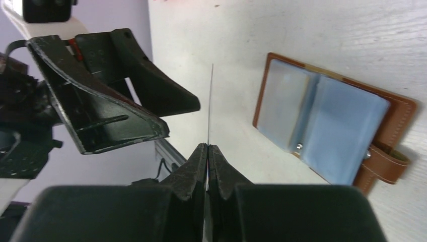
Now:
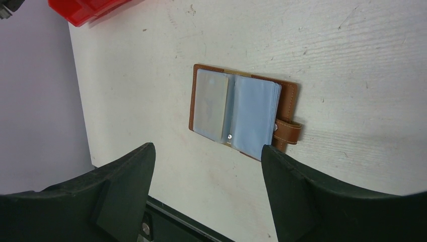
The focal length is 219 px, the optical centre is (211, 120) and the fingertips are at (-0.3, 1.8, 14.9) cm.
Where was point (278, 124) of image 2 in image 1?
[373, 152]
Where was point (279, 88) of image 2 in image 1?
[386, 105]
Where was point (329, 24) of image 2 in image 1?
out of view
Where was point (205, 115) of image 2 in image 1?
[273, 114]
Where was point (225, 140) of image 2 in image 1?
[293, 150]
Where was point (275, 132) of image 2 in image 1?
[364, 161]
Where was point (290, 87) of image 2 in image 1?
[405, 106]
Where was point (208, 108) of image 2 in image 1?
[278, 107]
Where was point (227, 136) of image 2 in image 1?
[296, 145]
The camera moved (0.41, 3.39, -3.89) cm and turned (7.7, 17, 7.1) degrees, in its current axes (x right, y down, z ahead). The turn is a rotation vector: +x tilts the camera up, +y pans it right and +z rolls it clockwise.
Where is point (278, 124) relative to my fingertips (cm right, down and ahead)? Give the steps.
In image 1: (373, 152)
Lens distortion: small
With the camera's turn undone = (373, 152) rotated by (-7.7, -17, -7.1) degrees = (295, 162)
Disparity in y = 162 - 124 = 38 px
Pixels from centre = 162 - 120 = 42 px
Depth = (focal length * move down - pixels from centre * move ahead) / disparity = (219 * 3.39 - 42 * (-3.89)) / 38 = (742.41 - (-163.38)) / 38 = 905.79 / 38 = 23.8 cm
Right of the camera = (x - centre x) * depth / focal length = (278 - 211) * 23.8 / 219 = 7.3 cm
Down from the camera = (y - centre y) * depth / focal length = (124 - 120) * 23.8 / 219 = 0.4 cm
Offset = (right, down, depth) - fingertips = (7.3, 0.4, 23.8) - (-0.3, 1.8, 14.9) = (7.6, -1.4, 8.9) cm
Between the fingers? no
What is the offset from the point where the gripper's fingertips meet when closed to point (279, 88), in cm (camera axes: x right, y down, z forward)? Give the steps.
In image 1: (386, 105)
Lens distortion: small
With the camera's turn undone = (386, 105) rotated by (-7.7, -17, -7.1) degrees = (296, 120)
Disparity in y = 120 - 88 = 32 px
Pixels from centre = 120 - 120 = 0 px
Depth = (focal length * move down - pixels from centre * move ahead) / disparity = (219 * 3.39 - 0 * (-3.89)) / 32 = (742.41 - 0) / 32 = 742.41 / 32 = 23.2 cm
Right of the camera = (x - centre x) * depth / focal length = (279 - 211) * 23.2 / 219 = 7.2 cm
Down from the camera = (y - centre y) * depth / focal length = (88 - 120) * 23.2 / 219 = -3.4 cm
Offset = (right, down, depth) - fingertips = (7.2, -3.4, 23.2) - (-0.3, 1.8, 14.9) = (7.5, -5.2, 8.3) cm
Between the fingers? no
